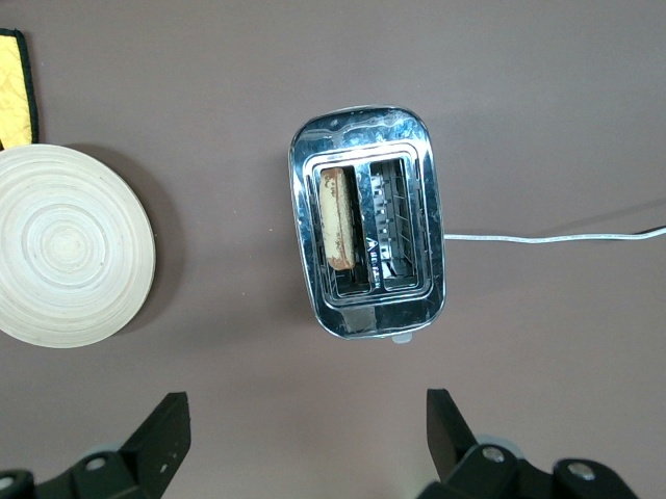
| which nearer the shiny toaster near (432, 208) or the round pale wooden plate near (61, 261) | the shiny toaster |
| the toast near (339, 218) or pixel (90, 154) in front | the toast near (339, 218) |
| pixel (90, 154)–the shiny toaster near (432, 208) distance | 20in |
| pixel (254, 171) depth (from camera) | 23in |
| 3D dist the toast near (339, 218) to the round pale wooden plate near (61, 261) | 18in |
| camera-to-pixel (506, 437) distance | 26in |
